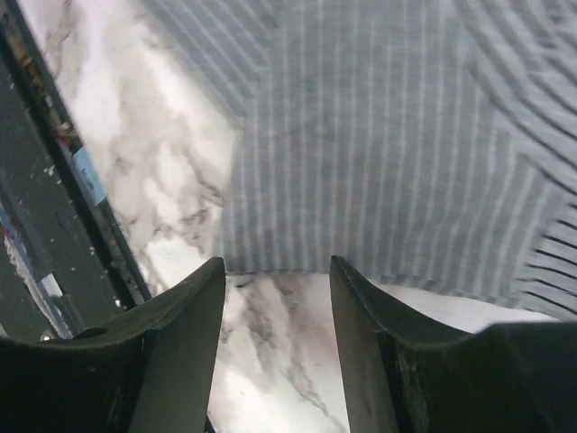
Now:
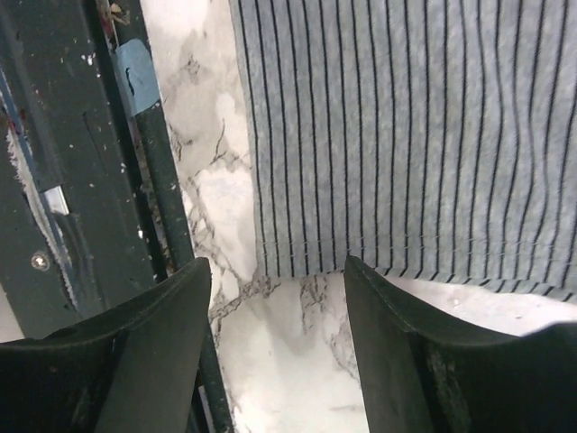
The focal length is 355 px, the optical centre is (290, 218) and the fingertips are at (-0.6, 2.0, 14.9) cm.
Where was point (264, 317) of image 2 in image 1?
[228, 361]
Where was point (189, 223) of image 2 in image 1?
[149, 288]
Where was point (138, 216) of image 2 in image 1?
[113, 288]
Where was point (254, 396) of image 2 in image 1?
out of view
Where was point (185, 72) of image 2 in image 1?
[116, 168]
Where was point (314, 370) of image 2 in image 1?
[281, 403]
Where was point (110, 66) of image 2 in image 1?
[69, 171]
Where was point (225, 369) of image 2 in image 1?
[212, 413]
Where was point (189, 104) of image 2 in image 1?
[126, 191]
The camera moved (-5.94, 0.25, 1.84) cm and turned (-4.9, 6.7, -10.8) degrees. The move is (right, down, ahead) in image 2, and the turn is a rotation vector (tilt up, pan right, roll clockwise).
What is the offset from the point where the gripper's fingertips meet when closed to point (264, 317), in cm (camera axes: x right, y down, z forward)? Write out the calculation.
Match in image 1: (228, 361)
Lens distortion: small
Without the rotation = (228, 361) rotated by (4.9, -6.7, 10.8) degrees = (164, 313)
Parallax in x = 164 − 264 = -100 px
Pixels from centre = 164 − 290 = -126 px
Depth = (focal length × move right − pixels from centre × move ahead) ÷ parallax = (355 × (-5.94) − (-126) × 1.84) ÷ (-100) = (-2108.7 − (-231.84)) ÷ (-100) = -1876.86 ÷ (-100) = 18.8 cm
Right of the camera = (x − centre x) × depth ÷ focal length = (264 − 290) × 18.8 ÷ 355 = -1.4 cm
Down from the camera = (y − centre y) × depth ÷ focal length = (317 − 218) × 18.8 ÷ 355 = 5.2 cm
From the fingertips = (right, down, depth) − fingertips = (-1.4, 5.2, 18.8) − (-0.6, 2.0, 14.9) = (-0.8, 3.2, 3.9) cm
Between the fingers? no
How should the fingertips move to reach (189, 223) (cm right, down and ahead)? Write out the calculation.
Match in image 1: (149, 288)
Lens distortion: small
Without the rotation = (149, 288) rotated by (4.9, -6.7, 10.8) degrees = (92, 227)
Parallax in x = 92 − 189 = -97 px
Pixels from centre = 92 − 290 = -198 px
Depth = (focal length × move right − pixels from centre × move ahead) ÷ parallax = (355 × (-5.94) − (-198) × 1.84) ÷ (-97) = (-2108.7 − (-364.32)) ÷ (-97) = -1744.38 ÷ (-97) = 18.0 cm
Right of the camera = (x − centre x) × depth ÷ focal length = (189 − 290) × 18.0 ÷ 355 = -5.1 cm
Down from the camera = (y − centre y) × depth ÷ focal length = (223 − 218) × 18.0 ÷ 355 = 0.3 cm
From the fingertips = (right, down, depth) − fingertips = (-5.1, 0.3, 18.0) − (-0.6, 2.0, 14.9) = (-4.5, -1.7, 3.1) cm
Between the fingers? no
